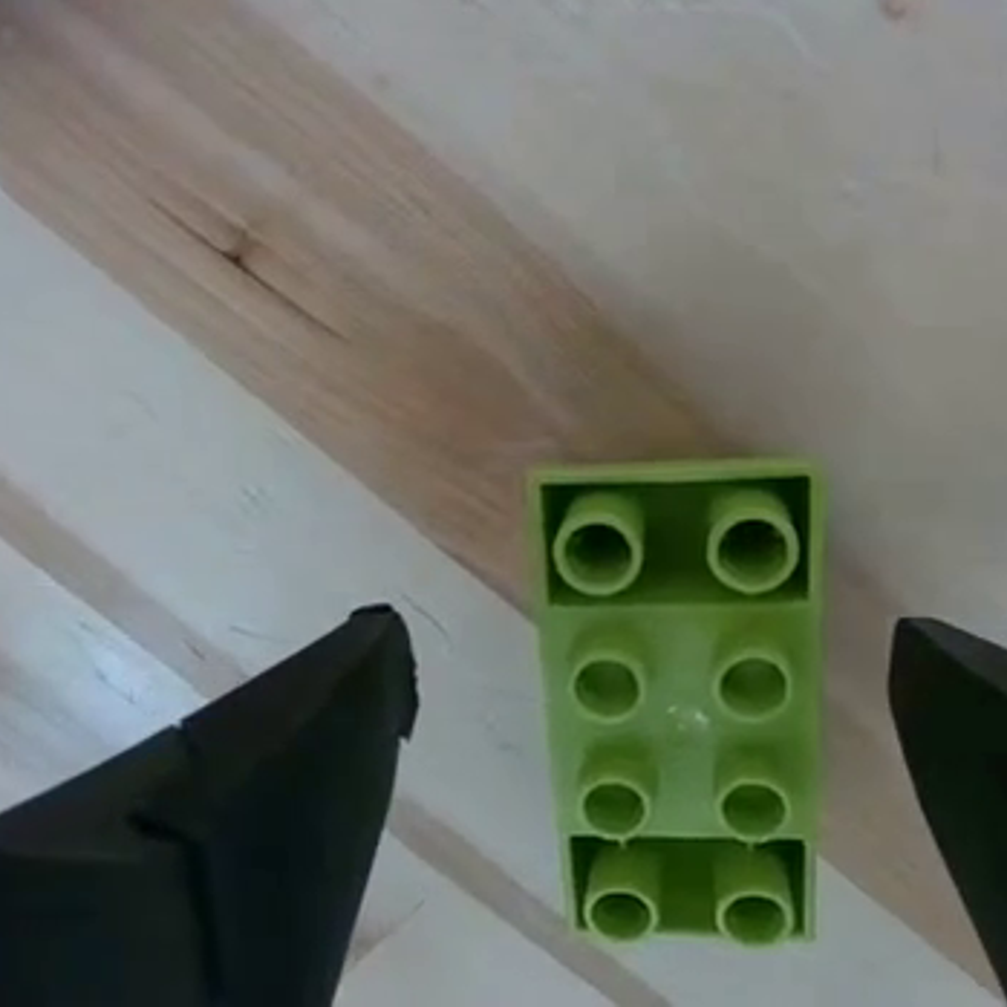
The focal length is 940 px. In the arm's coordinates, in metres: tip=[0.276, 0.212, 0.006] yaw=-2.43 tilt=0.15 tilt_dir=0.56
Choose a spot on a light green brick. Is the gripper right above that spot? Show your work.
Light green brick: at (676, 702)
Spot straight below the gripper: (653, 651)
Error right in the picture ~ 0.003 m
Error up in the picture ~ -0.005 m
Picture right, in the arm's axes = (cos(yaw), sin(yaw)) = (cos(-2.43), sin(-2.43)) = (-0.757, -0.653)
Picture up, in the arm's axes = (-sin(yaw), cos(yaw)) = (0.653, -0.757)
Move = error right * picture right + error up * picture up = 0.003 * (-0.757, -0.653) + (-0.005) * (0.653, -0.757) = (-0.006, 0.002) m
Target = tip + move = (0.276, 0.212) + (-0.006, 0.002) = (0.270, 0.214) m
Distance to move = sqrt((-0.006)**2 + 0.002**2) = 0.006 m
Lined up (within 0.02 m)? 0.006 < 0.02, so yes
